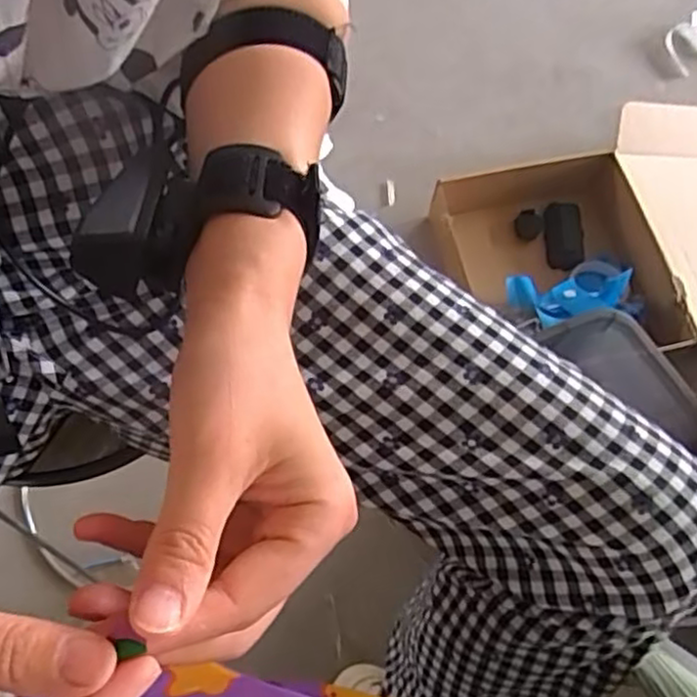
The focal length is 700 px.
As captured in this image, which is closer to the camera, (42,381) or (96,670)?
(96,670)

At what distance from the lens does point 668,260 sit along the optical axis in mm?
1016

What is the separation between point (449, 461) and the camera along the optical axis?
15.36 inches

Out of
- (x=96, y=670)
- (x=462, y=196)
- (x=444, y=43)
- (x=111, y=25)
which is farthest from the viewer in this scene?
(x=444, y=43)

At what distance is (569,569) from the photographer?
409 millimetres

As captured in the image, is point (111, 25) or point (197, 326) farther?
point (111, 25)

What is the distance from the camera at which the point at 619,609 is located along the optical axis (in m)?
0.394

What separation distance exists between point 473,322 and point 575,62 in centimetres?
99.9

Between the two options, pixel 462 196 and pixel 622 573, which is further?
pixel 462 196

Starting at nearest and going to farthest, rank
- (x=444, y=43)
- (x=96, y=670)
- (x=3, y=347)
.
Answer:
(x=96, y=670), (x=3, y=347), (x=444, y=43)

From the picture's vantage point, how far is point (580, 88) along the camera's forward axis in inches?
47.77

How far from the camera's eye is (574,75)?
1237 millimetres

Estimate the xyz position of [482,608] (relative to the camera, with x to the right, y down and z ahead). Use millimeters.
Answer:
(95, 190, 490)

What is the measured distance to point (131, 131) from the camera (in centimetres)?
36.7

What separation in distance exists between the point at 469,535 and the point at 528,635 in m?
0.085

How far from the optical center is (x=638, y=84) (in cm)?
126.9

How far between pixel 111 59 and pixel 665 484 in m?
0.339

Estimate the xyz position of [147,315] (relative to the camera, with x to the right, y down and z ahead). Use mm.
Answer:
(-119, -17, 403)

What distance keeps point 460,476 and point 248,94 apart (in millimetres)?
225

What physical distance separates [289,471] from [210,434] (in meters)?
0.028

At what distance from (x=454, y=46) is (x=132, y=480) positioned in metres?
0.909

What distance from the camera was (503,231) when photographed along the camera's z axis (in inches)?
43.37

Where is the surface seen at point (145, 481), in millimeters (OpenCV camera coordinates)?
(-266, 177, 865)
